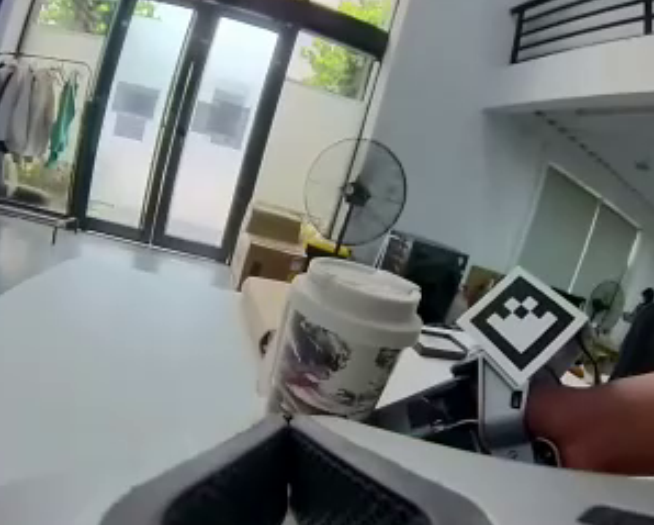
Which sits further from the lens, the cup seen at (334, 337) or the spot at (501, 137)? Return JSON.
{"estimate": "spot at (501, 137)"}
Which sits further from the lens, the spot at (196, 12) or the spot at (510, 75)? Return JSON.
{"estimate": "spot at (510, 75)"}
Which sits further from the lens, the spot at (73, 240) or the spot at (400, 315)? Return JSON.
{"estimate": "spot at (73, 240)"}
